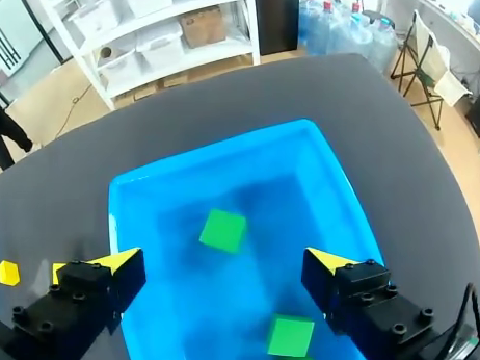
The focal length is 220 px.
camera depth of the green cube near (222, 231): 17 cm
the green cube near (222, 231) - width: 3 cm
